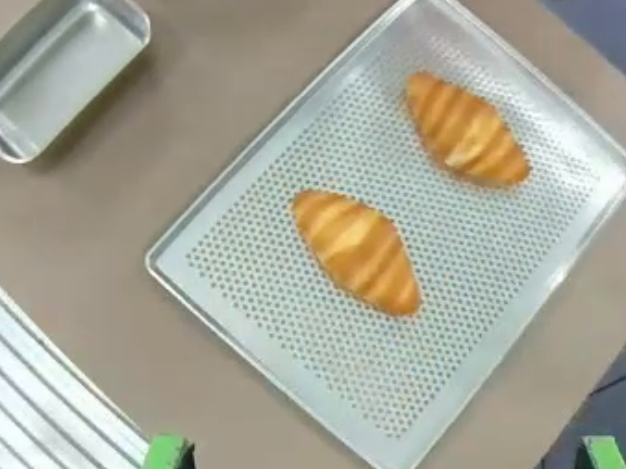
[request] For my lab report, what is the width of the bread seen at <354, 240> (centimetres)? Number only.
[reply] 6.9
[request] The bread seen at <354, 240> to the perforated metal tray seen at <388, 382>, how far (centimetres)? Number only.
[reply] 13.6
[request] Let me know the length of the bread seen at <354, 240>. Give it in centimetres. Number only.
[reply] 14.6
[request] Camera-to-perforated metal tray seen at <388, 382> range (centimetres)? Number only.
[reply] 60.2
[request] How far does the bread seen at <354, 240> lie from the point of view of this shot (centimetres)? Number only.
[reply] 56.8
